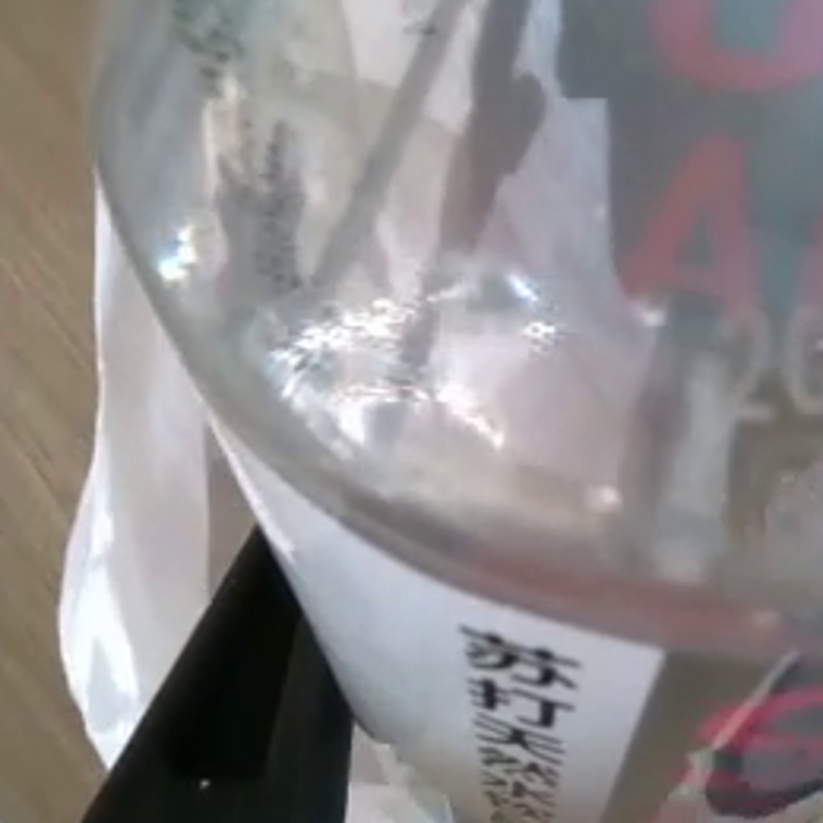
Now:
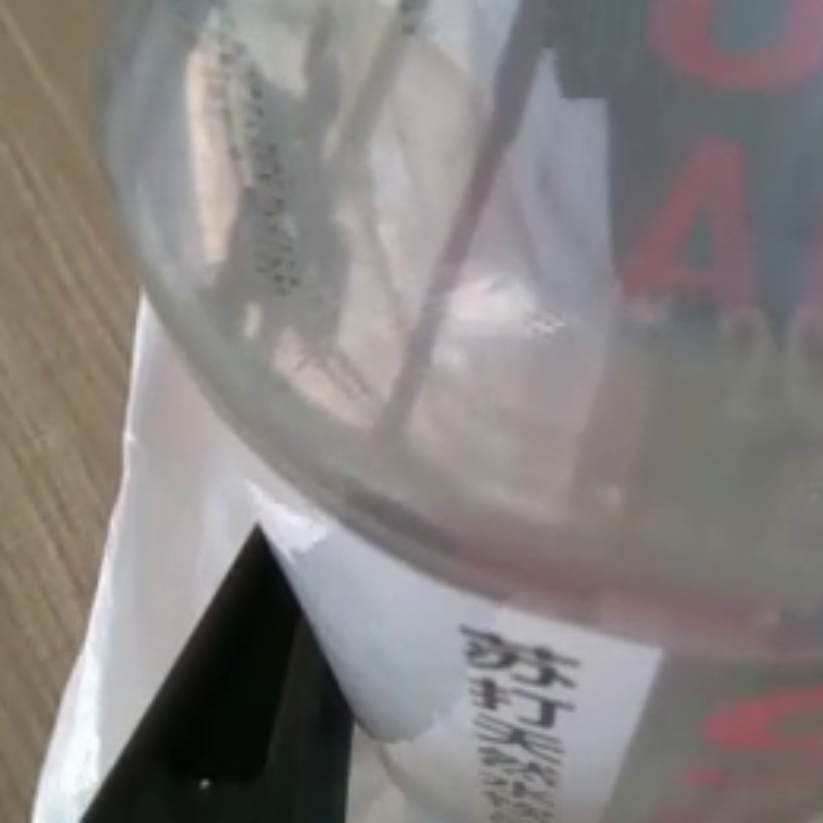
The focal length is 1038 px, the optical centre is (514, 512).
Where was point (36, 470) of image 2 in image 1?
[0, 428]
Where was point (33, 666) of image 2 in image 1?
[20, 565]
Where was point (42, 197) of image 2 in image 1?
out of view
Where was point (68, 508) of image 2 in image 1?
[28, 453]
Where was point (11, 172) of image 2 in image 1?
out of view
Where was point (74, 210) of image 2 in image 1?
out of view
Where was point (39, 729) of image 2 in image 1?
[32, 607]
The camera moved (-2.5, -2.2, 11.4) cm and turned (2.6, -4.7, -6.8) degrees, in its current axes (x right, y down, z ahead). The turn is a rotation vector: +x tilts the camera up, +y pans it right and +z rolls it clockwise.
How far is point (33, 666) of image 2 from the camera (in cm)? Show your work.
In image 1: (20, 565)
Lens distortion: small
Without the rotation = (20, 565) rotated by (-2.6, 4.7, 6.8) degrees = (114, 558)
Parallax in y = 558 - 666 = -108 px
Pixels from centre = 558 - 512 = 46 px
Depth = (focal length · move down - pixels from centre · move ahead) / parallax = (1038 · (-2.2) - 46 · 11.4) / (-108) = (-2283.6 - 524.4) / (-108) = -2808 / (-108) = 26.0 cm
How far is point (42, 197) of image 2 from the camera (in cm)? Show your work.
In image 1: out of view, so can't triangulate
Depth by eye ≈ 29.8 cm
